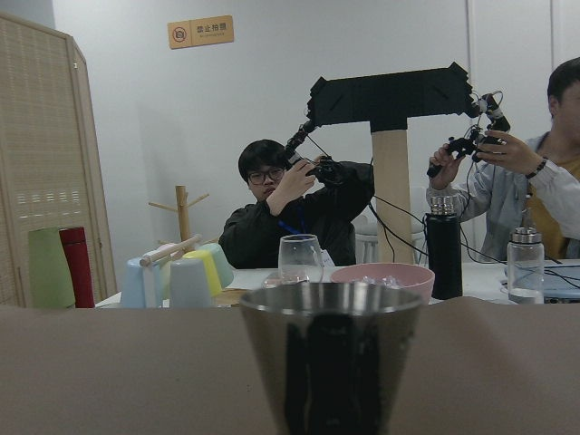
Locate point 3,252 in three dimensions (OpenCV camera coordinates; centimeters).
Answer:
(-99.0, 11.2, 144.7)

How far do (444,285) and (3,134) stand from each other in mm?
1514

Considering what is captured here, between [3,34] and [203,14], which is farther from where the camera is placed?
[203,14]

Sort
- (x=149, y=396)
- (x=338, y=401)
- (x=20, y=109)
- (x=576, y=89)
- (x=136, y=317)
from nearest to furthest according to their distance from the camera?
1. (x=338, y=401)
2. (x=149, y=396)
3. (x=136, y=317)
4. (x=576, y=89)
5. (x=20, y=109)

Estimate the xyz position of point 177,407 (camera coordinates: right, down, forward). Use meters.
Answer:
(-0.103, 0.171, 0.383)

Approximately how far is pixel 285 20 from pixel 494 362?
237.7 cm

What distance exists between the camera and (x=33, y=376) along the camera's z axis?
1.531 feet

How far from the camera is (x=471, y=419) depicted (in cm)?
33.2

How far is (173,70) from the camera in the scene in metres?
2.528

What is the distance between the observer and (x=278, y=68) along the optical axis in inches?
96.38

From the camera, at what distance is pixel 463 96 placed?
1.102 meters

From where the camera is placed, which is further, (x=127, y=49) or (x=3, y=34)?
(x=127, y=49)

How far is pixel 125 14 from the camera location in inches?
99.71

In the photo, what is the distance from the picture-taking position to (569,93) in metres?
1.294

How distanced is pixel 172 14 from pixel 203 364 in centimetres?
252.0

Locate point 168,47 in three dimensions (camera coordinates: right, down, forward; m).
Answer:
(-0.731, -1.030, 2.517)

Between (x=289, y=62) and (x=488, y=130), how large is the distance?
5.078 ft

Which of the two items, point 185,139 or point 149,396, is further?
point 185,139

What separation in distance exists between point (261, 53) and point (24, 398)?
2333 millimetres

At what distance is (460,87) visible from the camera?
1100 mm

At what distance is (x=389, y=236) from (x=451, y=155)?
31.3 cm

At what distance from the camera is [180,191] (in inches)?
40.92

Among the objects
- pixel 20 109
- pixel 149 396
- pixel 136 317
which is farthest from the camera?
pixel 20 109
